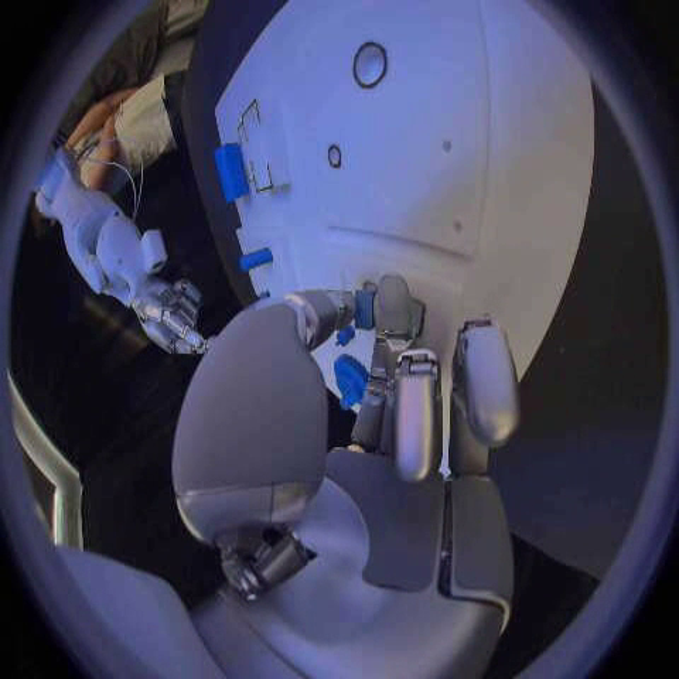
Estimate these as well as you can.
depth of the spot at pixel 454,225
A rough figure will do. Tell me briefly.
Somewhere near 3 in.

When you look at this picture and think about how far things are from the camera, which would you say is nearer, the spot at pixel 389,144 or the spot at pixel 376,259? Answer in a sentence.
Pretty sure it's the spot at pixel 389,144.

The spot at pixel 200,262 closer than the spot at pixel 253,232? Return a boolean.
False

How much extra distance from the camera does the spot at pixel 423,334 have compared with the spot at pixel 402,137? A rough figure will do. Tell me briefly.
Roughly 2 in.

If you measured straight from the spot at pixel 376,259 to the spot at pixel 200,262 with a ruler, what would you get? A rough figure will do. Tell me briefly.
About 25 in, straight-line.

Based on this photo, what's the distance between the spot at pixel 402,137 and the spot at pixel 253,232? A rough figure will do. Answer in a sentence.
The distance is about 9 in.

